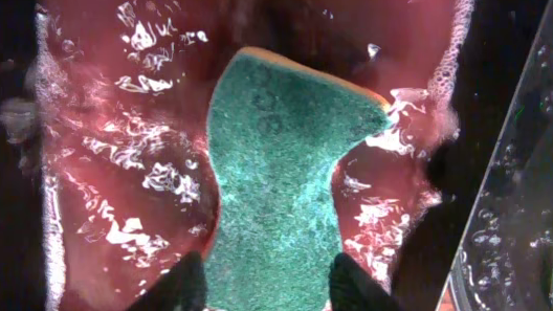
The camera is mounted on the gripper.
The segment joining the surface at 297,7 and the surface at 304,126 has a length of 0.049 m.
The range from the camera to the surface at 415,207 is 0.171 m.
From the look of it, the surface at 304,126 is 0.126 m from the camera.
The distance between the lens and the surface at 63,226 is 0.157 m.
From where the picture was taken, the surface at 548,206 is about 0.179 m away.
Looking through the camera, the surface at 297,7 is about 0.135 m away.
Between the surface at 415,207 and the surface at 63,226, the distance is 0.170 m.
